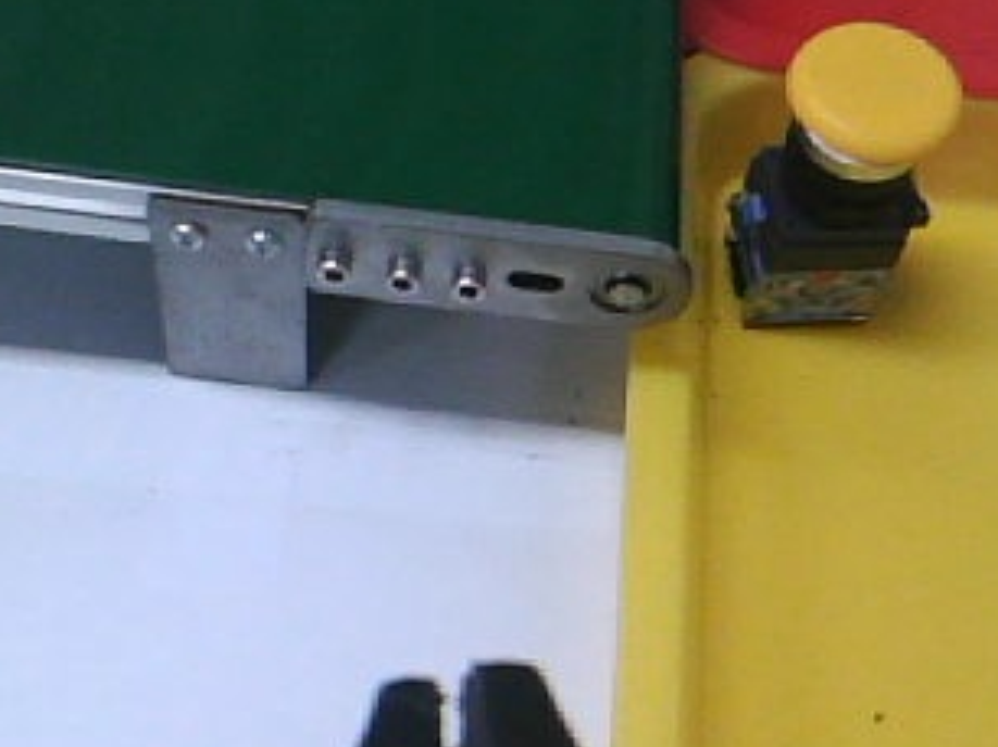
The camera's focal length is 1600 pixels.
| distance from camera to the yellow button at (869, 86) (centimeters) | 34.5 |
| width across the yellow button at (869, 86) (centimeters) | 3.7 |
